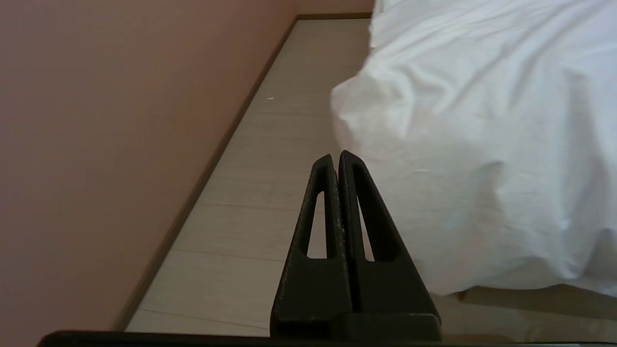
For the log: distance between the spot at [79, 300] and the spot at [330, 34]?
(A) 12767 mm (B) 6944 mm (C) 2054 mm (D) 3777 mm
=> C
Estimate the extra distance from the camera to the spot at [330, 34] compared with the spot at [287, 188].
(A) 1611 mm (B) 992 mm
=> B
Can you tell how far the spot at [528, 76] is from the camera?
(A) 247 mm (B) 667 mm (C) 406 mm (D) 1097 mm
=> C
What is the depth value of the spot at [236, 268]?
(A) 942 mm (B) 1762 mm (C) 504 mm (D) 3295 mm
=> A
